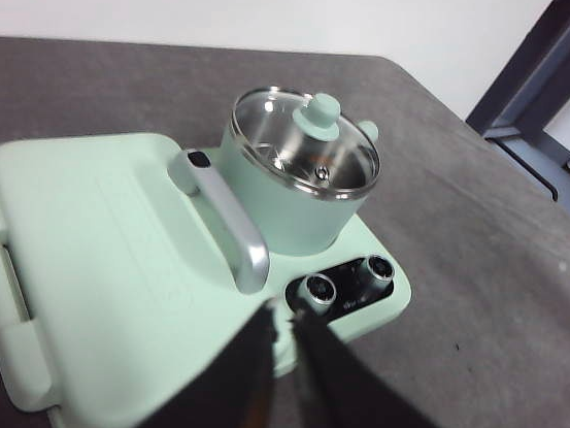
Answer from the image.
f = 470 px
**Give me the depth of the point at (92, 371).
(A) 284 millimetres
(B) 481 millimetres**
A

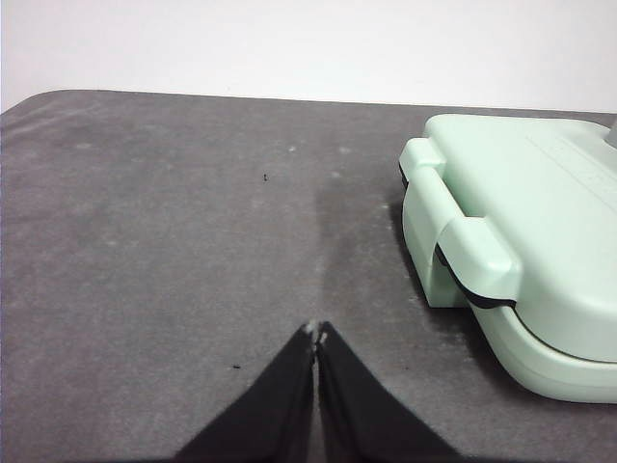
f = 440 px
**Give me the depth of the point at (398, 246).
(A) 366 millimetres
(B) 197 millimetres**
A

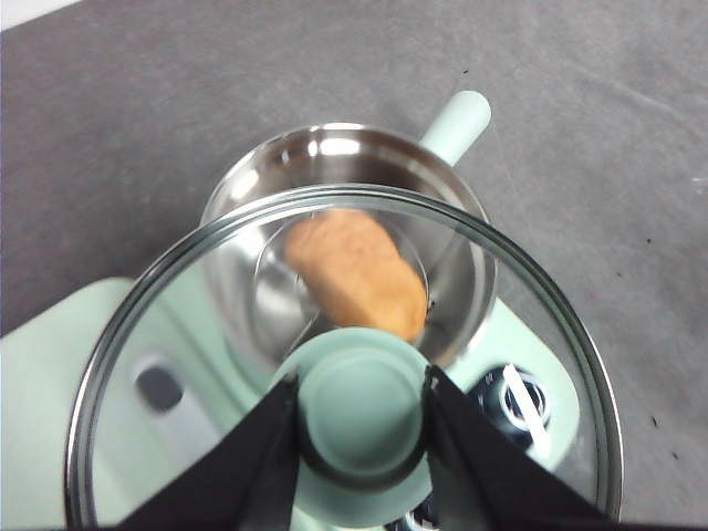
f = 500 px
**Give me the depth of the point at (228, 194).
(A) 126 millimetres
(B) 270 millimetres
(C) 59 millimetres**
B

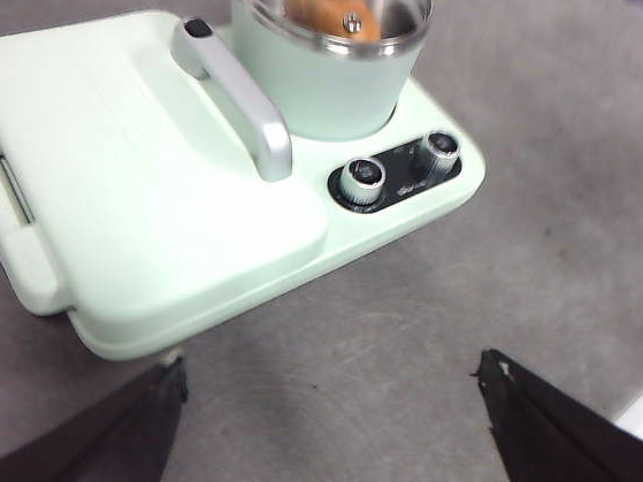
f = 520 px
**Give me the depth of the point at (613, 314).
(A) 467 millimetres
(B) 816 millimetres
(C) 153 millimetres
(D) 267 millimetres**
A

